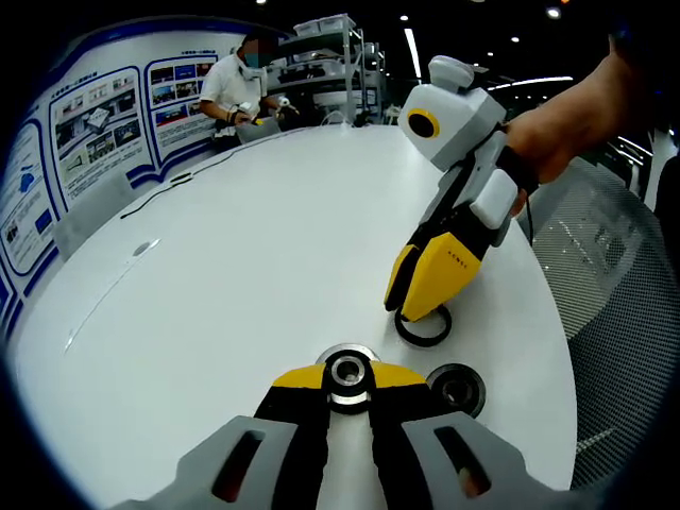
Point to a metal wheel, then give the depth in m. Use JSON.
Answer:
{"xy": [347, 374], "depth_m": 0.123}

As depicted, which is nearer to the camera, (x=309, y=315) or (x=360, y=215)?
(x=309, y=315)

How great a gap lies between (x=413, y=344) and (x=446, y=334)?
0.028 m

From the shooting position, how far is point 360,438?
102mm

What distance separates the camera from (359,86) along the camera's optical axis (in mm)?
2259

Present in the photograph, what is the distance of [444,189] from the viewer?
0.522ft

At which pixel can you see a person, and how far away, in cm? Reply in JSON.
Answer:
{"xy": [236, 86], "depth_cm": 95.0}

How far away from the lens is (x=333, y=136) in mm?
900

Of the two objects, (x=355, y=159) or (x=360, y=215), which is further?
(x=355, y=159)

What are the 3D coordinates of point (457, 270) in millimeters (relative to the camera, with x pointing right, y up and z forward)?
(58, -5, 106)

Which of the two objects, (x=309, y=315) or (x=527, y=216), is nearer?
(x=309, y=315)

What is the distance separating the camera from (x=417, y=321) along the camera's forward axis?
166mm

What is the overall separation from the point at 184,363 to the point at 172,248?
21.6cm

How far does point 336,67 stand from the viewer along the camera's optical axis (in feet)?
5.511

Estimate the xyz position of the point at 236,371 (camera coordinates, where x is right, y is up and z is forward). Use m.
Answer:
(-0.079, -0.081, 0.137)

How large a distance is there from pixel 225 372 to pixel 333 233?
19.2 cm

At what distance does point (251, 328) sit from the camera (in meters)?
0.167

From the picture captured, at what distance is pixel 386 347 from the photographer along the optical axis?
0.494 ft

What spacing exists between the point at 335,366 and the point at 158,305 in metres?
0.211
